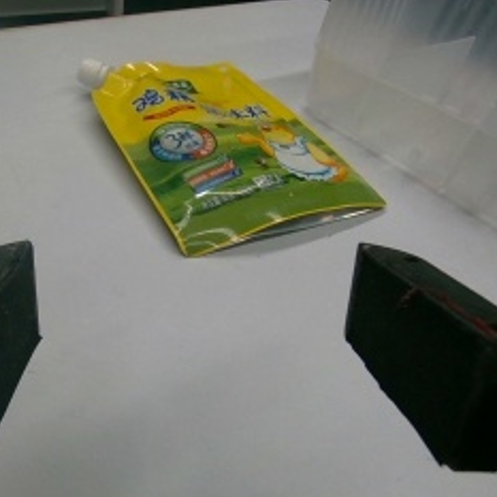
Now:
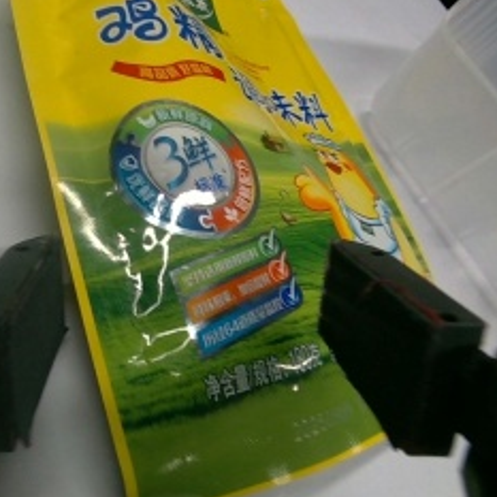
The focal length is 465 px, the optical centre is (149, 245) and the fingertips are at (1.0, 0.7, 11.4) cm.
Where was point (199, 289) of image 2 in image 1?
[192, 177]
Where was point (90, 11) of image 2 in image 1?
[129, 103]
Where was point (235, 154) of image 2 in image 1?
[203, 132]
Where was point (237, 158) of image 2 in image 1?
[204, 133]
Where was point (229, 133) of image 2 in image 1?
[199, 126]
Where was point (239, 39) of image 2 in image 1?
[209, 93]
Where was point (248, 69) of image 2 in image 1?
[214, 104]
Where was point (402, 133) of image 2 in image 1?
[324, 108]
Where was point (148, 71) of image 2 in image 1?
[158, 115]
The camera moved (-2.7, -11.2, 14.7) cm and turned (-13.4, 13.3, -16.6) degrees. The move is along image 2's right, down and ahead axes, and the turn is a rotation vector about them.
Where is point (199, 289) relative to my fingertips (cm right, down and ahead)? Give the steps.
In image 1: (192, 177)
Lens distortion: small
Without the rotation = (192, 177) rotated by (13.4, -13.3, 16.6) degrees = (119, 61)
Shift in y = 61 - 289 = -228 px
Pixels from centre = 61 - 245 = -184 px
Depth = (focal length * move down - pixels from centre * move ahead) / shift = (465 * (-11.2) - (-184) * 14.7) / (-228) = (-5208 - (-2704.8)) / (-228) = -2503.2 / (-228) = 11.0 cm
Right of the camera = (x - centre x) * depth / focal length = (199 - 149) * 11.0 / 465 = 1.2 cm
Down from the camera = (y - centre y) * depth / focal length = (289 - 245) * 11.0 / 465 = 1.0 cm
From the fingertips = (right, down, depth) - fingertips = (1.2, 1.0, 11.0) - (1.0, 0.7, 11.4) = (0.2, 0.3, -0.4) cm
Would the fingertips close on that exact spot? yes
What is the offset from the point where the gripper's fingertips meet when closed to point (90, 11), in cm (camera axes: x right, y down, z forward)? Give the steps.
In image 1: (129, 103)
Lens distortion: small
Without the rotation = (129, 103) rotated by (13.4, -13.3, 16.6) degrees = (76, -49)
Shift in y = -49 - 11 = -60 px
Pixels from centre = -49 - 245 = -294 px
Depth = (focal length * move down - pixels from centre * move ahead) / shift = (465 * (-11.2) - (-294) * 14.7) / (-60) = (-5208 - (-4321.8)) / (-60) = -886.2 / (-60) = 14.8 cm
Right of the camera = (x - centre x) * depth / focal length = (90 - 149) * 14.8 / 465 = -1.9 cm
Down from the camera = (y - centre y) * depth / focal length = (11 - 245) * 14.8 / 465 = -7.4 cm
From the fingertips = (right, down, depth) - fingertips = (-1.9, -7.4, 14.8) - (1.0, 0.7, 11.4) = (-2.9, -8.1, 3.4) cm
Would the fingertips close on that exact spot? no
